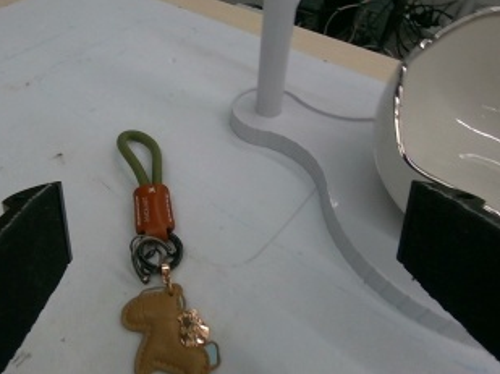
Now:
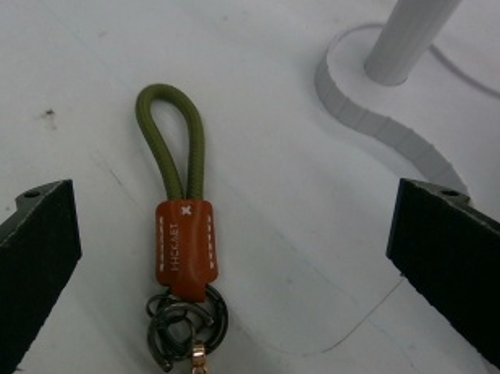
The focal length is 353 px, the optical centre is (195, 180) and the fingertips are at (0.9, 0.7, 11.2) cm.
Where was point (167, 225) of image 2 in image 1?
[140, 199]
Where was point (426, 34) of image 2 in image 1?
[277, 84]
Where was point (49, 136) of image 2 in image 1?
[60, 168]
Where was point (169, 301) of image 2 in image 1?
[144, 241]
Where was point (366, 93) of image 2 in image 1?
[258, 121]
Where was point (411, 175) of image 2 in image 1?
[292, 165]
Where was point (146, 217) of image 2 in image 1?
[127, 204]
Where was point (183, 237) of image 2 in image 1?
[151, 204]
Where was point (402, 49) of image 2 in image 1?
[269, 94]
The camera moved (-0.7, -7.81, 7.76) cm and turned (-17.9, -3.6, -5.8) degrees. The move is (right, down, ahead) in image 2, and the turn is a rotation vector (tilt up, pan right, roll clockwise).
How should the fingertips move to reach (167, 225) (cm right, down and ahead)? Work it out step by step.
Same point in image 1: (140, 199)
Lens distortion: small
Without the rotation = (140, 199) rotated by (17.9, 3.6, 5.8) degrees = (165, 82)
Parallax in y = 82 - 225 = -143 px
Pixels from centre = 82 - 180 = -98 px
Depth = (focal length × move down - pixels from centre × move ahead) / parallax = (353 × (-7.81) - (-98) × 7.76) / (-143) = (-2756.93 - (-760.48)) / (-143) = -1996.45 / (-143) = 14.0 cm
Right of the camera = (x - centre x) × depth / focal length = (167 - 195) × 14.0 / 353 = -1.1 cm
Down from the camera = (y - centre y) × depth / focal length = (225 - 180) × 14.0 / 353 = 1.8 cm
Offset = (right, down, depth) - fingertips = (-1.1, 1.8, 14.0) - (0.9, 0.7, 11.2) = (-2.0, 1.1, 2.8) cm
Would the fingertips close on that exact spot? no
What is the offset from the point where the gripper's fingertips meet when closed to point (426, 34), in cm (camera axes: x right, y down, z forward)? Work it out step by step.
Same point in image 1: (277, 84)
Lens distortion: small
Without the rotation = (277, 84) rotated by (17.9, 3.6, 5.8) degrees = (332, -41)
Parallax in x = 332 - 426 = -94 px
Pixels from centre = 332 - 195 = 137 px
Depth = (focal length × move right - pixels from centre × move ahead) / parallax = (353 × (-0.7) - 137 × 7.76) / (-94) = (-247.1 - 1063.12) / (-94) = -1310.22 / (-94) = 13.9 cm
Right of the camera = (x - centre x) × depth / focal length = (426 - 195) × 13.9 / 353 = 9.1 cm
Down from the camera = (y - centre y) × depth / focal length = (34 - 180) × 13.9 / 353 = -5.7 cm
Offset = (right, down, depth) - fingertips = (9.1, -5.7, 13.9) - (0.9, 0.7, 11.2) = (8.2, -6.4, 2.7) cm
Would the fingertips close on that exact spot? no
